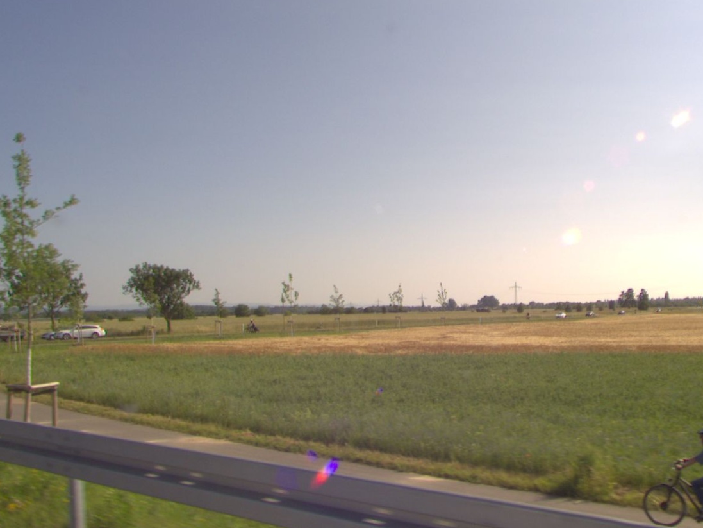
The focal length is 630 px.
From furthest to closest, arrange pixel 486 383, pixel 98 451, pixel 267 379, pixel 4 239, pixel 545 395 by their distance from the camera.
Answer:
pixel 267 379
pixel 486 383
pixel 545 395
pixel 98 451
pixel 4 239

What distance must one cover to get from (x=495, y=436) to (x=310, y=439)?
17.4ft

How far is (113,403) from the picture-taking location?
25664 millimetres

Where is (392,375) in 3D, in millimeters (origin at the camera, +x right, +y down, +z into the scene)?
(1946, 4994, 29099)

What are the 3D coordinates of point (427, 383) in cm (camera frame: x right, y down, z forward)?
(333, 496, 2689)

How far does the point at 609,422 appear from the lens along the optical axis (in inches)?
674

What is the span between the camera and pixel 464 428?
16.4 m

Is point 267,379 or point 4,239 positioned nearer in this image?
point 4,239

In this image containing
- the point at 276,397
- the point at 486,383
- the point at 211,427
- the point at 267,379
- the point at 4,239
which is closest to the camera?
the point at 4,239

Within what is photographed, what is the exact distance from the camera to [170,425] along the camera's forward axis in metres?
20.7

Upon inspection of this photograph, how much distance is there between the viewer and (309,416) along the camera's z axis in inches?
751

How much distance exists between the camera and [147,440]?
18.6 metres

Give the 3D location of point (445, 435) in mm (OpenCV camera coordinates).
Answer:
(2391, 4228, 15693)

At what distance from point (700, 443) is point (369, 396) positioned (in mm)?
12142

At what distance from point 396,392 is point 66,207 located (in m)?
15.0

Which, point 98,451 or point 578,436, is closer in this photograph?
point 578,436

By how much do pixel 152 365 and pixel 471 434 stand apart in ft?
82.6

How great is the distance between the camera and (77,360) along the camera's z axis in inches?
1536

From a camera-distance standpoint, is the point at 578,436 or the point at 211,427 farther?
the point at 211,427

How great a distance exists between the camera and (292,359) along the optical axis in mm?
37652

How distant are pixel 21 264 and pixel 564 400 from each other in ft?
56.6

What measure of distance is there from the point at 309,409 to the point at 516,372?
14.4 m

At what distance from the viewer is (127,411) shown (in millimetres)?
23539
